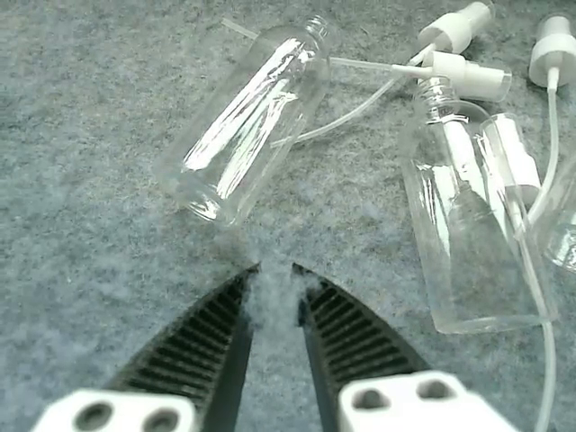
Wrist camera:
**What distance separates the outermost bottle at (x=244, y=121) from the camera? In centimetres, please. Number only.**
16.4

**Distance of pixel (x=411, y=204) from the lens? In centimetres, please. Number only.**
19.0

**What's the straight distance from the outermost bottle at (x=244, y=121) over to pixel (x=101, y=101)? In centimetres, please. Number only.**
9.3

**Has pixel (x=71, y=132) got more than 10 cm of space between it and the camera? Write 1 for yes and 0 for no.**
1

